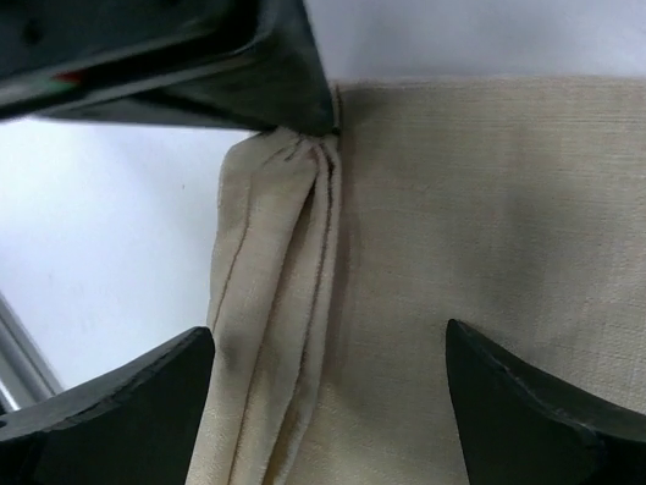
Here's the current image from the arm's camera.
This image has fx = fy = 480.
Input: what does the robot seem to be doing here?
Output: it looks like it's handling a piece of cloth, maybe folding or moving it.
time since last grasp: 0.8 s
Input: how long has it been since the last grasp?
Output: it's been 0.8 seconds since the last grasp.
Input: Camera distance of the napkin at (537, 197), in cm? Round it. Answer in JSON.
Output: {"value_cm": 13}
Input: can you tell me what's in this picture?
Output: a close-up of a beige cloth on a pale surface, with its left part gathered into folds under a dark object at the top and two black gripper fingers at the bottom corners.
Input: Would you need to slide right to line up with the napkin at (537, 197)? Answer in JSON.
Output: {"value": true}
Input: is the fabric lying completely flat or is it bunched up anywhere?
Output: it's mostly flat on the right but bunched into folds on the left side.
